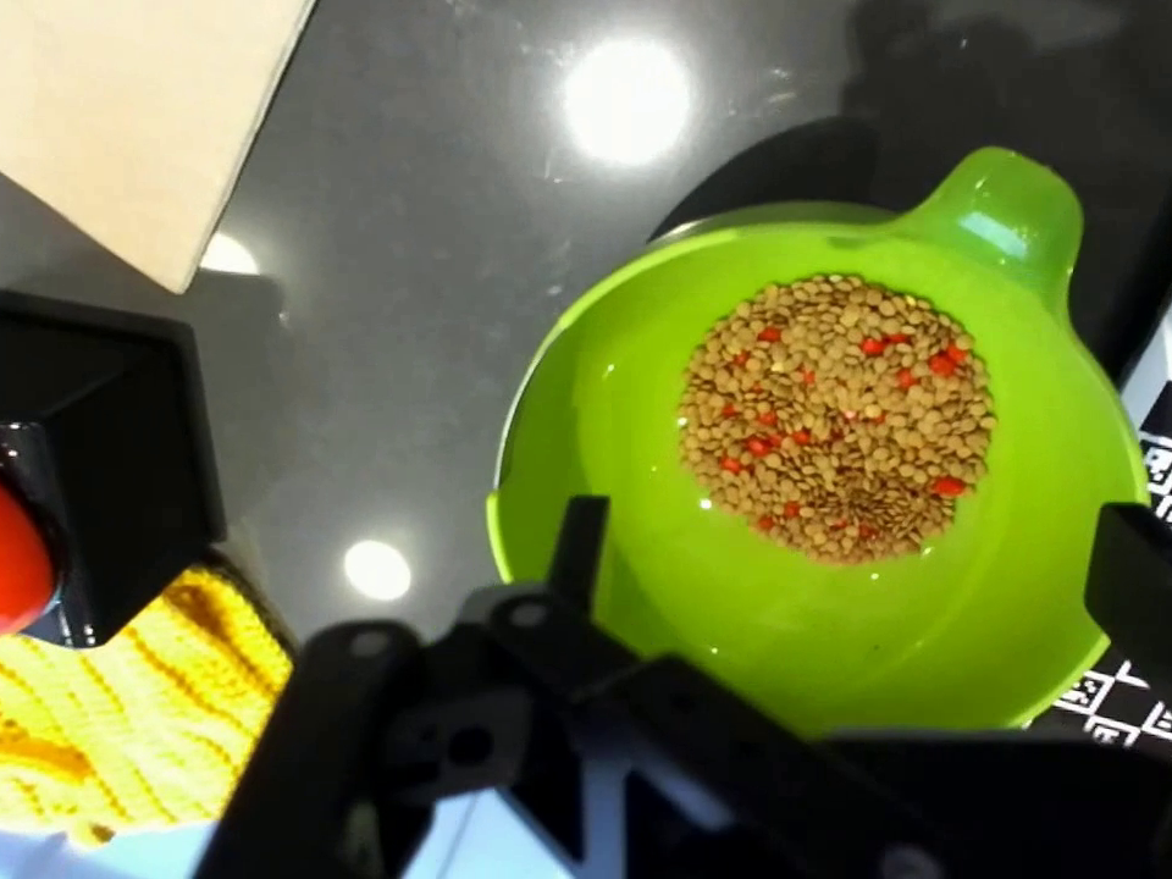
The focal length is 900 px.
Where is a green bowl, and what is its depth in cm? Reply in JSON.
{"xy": [941, 639], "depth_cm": 31.7}
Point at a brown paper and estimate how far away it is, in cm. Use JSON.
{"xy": [100, 95], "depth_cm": 32.1}
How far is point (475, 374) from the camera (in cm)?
35.1
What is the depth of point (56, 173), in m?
0.34
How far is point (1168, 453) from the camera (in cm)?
31.0
